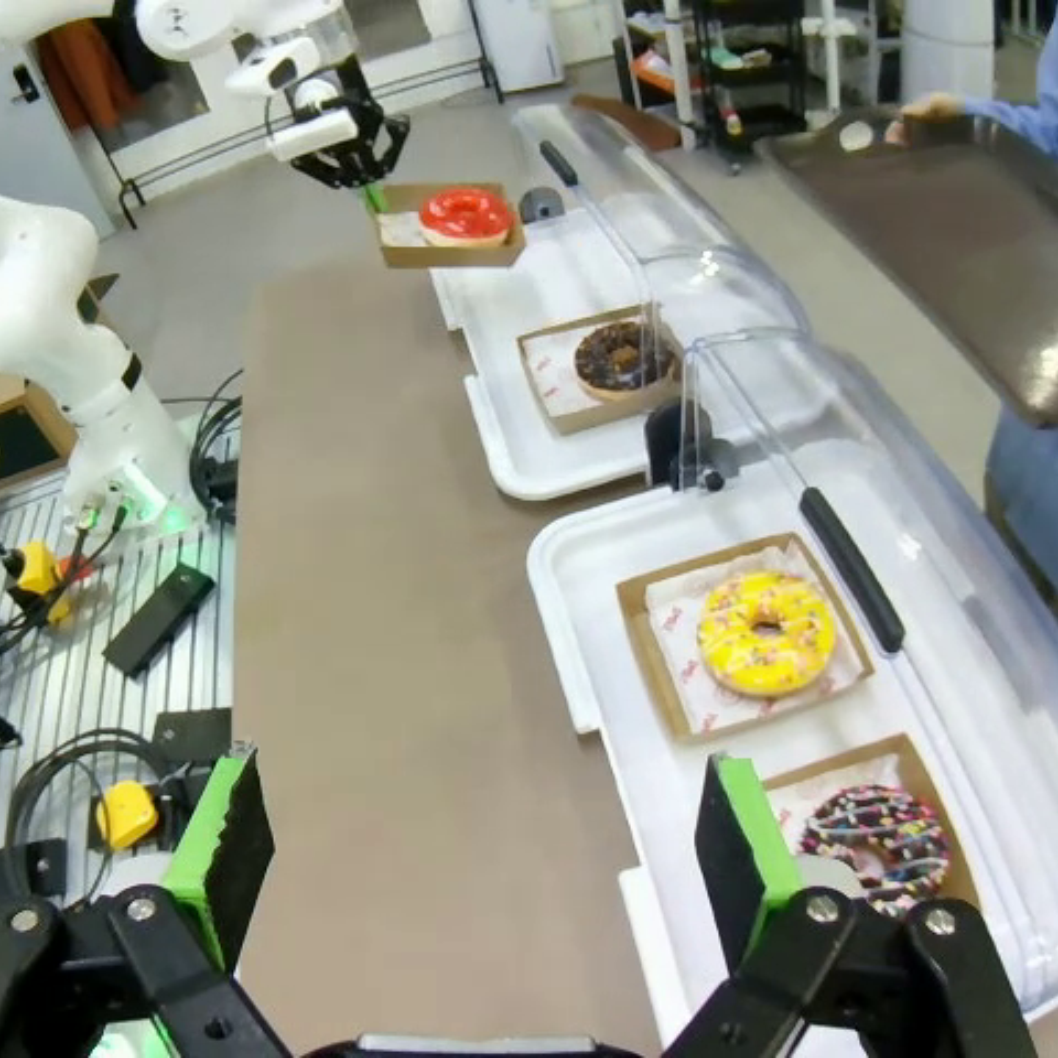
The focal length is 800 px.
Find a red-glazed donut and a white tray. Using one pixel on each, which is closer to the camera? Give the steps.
Red-glazed donut: at (463, 214), depth: about 75.0 cm
White tray: at (944, 693), depth: about 46.1 cm
Compare the depths: 46.1 < 75.0
Closer: white tray
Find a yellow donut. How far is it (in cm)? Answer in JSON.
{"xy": [768, 633], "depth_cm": 50.1}
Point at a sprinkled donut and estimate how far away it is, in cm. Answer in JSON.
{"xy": [880, 832], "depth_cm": 38.8}
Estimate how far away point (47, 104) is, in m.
3.18
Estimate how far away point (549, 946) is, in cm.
44.5
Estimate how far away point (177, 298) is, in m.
3.03
